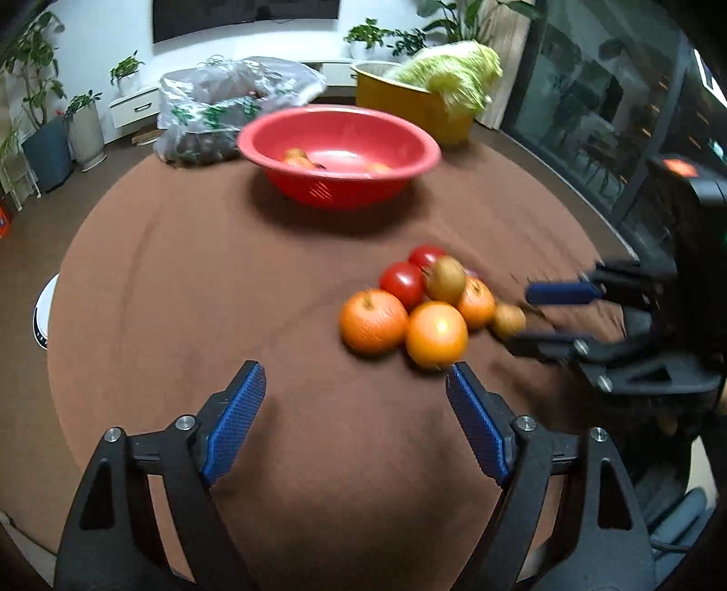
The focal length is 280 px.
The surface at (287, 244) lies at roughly 219mm from the camera.
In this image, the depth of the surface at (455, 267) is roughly 162mm.
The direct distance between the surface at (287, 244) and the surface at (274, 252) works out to 14mm.
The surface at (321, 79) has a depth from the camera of 308mm.
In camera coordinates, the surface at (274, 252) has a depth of 212mm.
